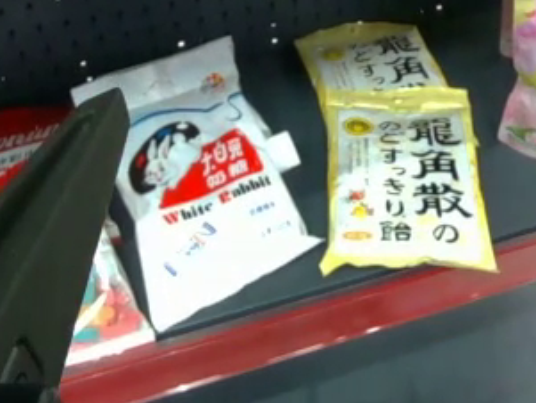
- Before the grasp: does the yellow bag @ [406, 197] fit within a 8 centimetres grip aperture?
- Nope.
